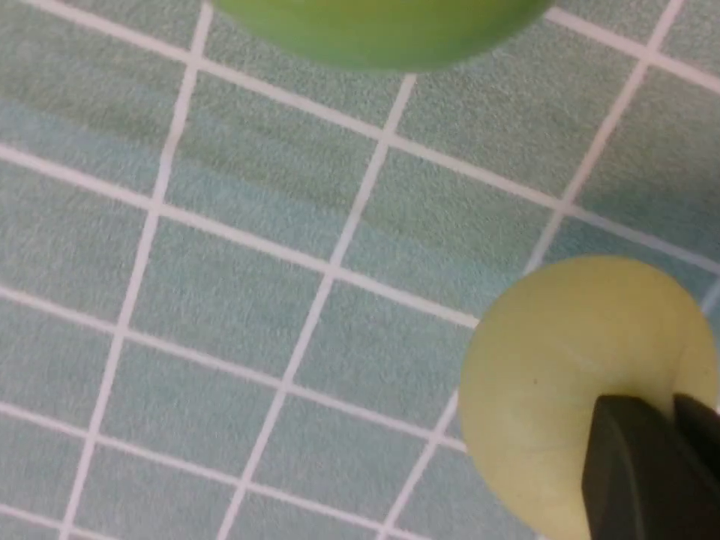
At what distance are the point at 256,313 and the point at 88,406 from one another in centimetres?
6.1

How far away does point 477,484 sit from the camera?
0.671 ft

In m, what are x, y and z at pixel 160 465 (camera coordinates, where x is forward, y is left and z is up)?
(0.208, 0.061, -0.060)

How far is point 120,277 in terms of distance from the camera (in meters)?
0.183

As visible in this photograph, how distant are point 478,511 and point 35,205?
0.154 meters

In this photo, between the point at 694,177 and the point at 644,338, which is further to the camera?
the point at 694,177

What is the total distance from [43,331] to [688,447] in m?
0.166

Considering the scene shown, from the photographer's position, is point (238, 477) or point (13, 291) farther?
point (238, 477)

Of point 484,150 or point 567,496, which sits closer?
point 567,496

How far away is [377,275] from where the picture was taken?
0.586ft

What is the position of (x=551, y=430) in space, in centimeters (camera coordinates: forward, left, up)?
(11.6, -3.3, -2.8)

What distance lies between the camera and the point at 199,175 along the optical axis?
0.170m

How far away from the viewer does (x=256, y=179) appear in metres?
0.170

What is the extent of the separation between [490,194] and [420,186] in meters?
0.018

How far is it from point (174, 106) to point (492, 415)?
10.3cm

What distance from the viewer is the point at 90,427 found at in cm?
20.4

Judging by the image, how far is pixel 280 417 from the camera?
19.9cm

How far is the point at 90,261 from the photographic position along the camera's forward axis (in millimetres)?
182

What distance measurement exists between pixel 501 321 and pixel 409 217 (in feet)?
0.170

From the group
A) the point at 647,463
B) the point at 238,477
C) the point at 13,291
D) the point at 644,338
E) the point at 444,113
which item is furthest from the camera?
the point at 238,477

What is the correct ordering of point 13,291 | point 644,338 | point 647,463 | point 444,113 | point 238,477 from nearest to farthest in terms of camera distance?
point 647,463 → point 644,338 → point 444,113 → point 13,291 → point 238,477

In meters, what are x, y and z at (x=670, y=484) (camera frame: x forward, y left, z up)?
(0.089, -0.041, -0.029)

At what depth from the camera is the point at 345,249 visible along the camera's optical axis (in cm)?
17.6
